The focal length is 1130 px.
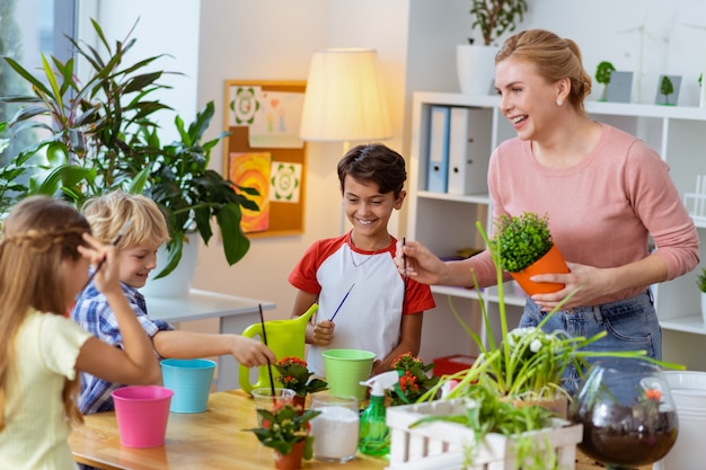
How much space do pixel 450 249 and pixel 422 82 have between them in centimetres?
69

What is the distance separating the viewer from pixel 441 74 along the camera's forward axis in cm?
461

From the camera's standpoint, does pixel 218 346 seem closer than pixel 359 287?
Yes

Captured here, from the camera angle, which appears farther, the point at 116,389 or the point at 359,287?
the point at 359,287

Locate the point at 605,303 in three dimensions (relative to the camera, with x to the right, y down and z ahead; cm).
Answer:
(55, 15, 247)

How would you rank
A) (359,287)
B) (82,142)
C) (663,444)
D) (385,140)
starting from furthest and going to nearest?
(385,140) → (82,142) → (359,287) → (663,444)

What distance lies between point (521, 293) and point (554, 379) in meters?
2.27

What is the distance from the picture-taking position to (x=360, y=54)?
14.1ft

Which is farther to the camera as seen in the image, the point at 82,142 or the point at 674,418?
the point at 82,142

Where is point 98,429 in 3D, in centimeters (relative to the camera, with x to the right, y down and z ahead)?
(-48, 37, 214)

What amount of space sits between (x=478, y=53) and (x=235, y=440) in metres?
2.53

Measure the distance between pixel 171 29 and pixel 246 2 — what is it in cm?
32

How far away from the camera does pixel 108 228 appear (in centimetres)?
234

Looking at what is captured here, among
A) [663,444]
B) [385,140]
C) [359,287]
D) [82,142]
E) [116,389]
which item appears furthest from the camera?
[385,140]

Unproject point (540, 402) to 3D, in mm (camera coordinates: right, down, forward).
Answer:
(315, 282, 1897)

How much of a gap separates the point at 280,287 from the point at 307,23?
3.59 ft

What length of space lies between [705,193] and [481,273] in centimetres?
153

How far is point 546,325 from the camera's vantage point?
2547 millimetres

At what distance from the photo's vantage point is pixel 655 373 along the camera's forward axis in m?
1.87

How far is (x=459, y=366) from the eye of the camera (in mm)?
4289

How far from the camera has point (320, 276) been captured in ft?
9.59

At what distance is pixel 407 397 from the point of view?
2170 mm

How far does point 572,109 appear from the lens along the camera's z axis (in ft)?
8.25
